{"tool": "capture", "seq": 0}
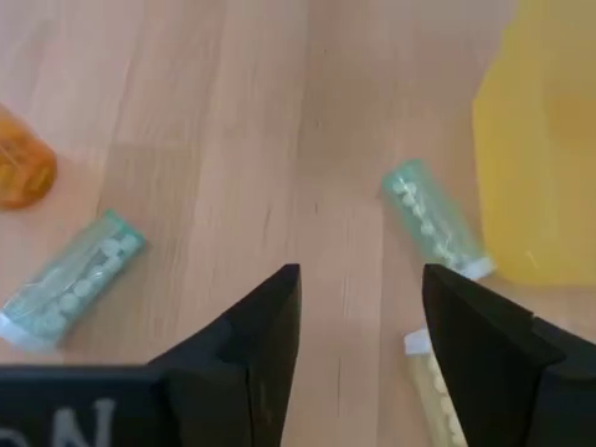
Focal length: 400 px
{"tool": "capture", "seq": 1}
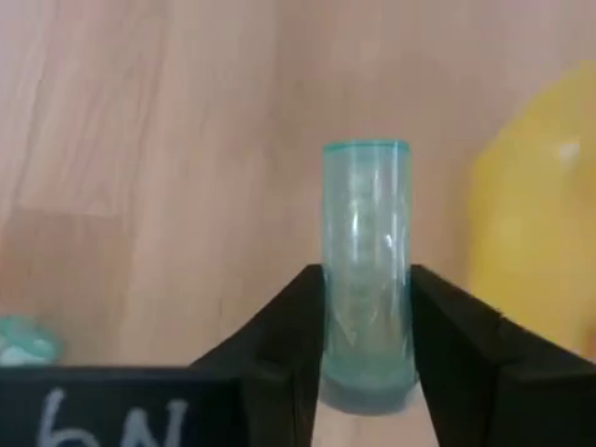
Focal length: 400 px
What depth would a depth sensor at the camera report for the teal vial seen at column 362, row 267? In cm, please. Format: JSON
{"value_cm": 9.0}
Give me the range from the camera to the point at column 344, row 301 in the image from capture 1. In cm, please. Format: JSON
{"value_cm": 9.1}
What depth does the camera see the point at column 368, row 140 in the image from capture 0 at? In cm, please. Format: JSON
{"value_cm": 20.9}
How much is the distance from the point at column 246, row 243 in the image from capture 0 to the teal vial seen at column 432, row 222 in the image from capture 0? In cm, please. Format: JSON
{"value_cm": 8.8}
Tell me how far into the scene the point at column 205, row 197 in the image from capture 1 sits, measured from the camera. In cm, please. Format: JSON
{"value_cm": 16.5}
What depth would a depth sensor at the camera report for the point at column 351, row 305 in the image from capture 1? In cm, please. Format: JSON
{"value_cm": 9.1}
